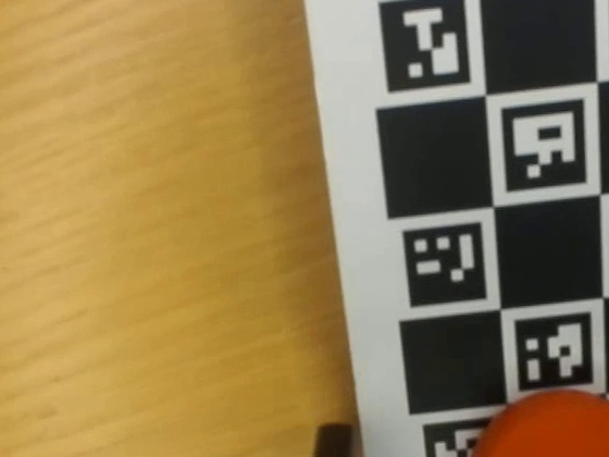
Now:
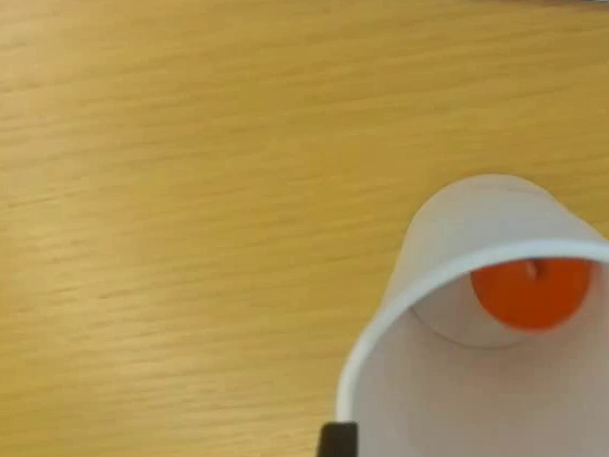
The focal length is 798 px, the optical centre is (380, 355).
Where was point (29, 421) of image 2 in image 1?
out of view
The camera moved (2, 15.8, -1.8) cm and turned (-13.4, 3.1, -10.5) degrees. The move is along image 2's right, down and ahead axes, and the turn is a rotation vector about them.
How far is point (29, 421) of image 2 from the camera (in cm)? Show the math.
In image 1: out of view, so can't triangulate
Depth by eye ≈ 30.2 cm
